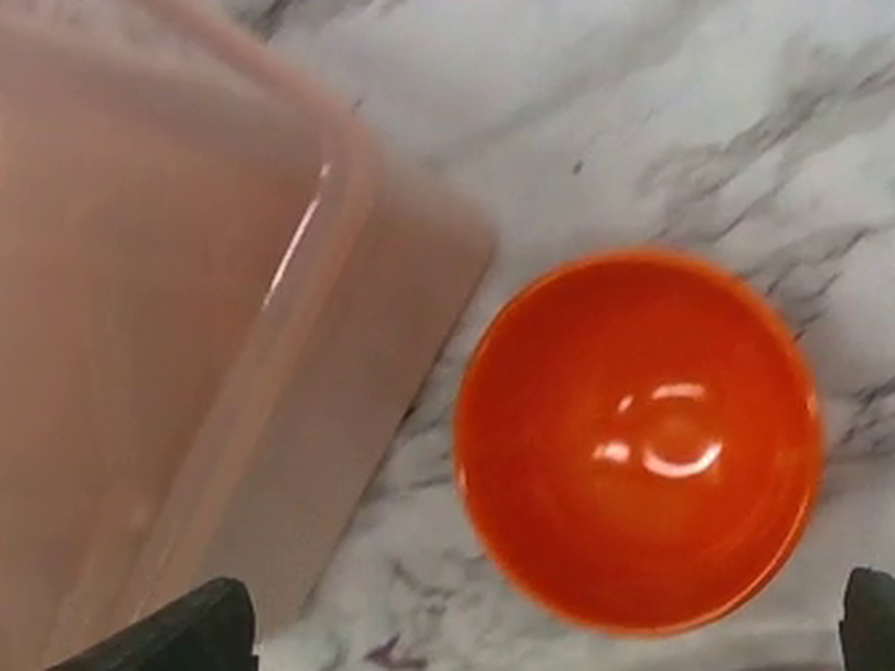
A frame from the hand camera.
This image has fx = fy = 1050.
[request] How much more forward travel do the fingers need to be level with the orange bowl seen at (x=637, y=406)? Give it in mm.
[reply] Approx. 145 millimeters.
[request] Left of the end effector or right of it, where's the orange bowl?
[reply] Right.
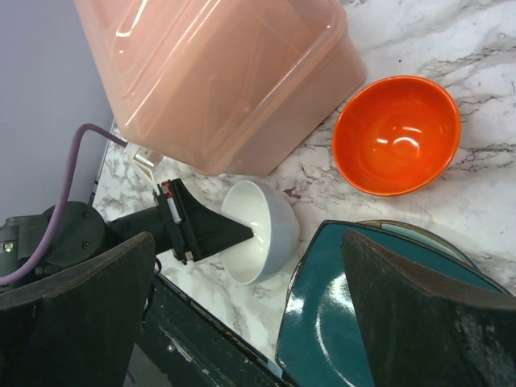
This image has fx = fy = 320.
[request] How much more forward travel do the fingers need to be level with the orange bowl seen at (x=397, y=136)? Give it in mm.
[reply] Approx. 164 millimeters.
[request] Left of the end effector or right of it, where's the orange bowl?
[reply] Right.
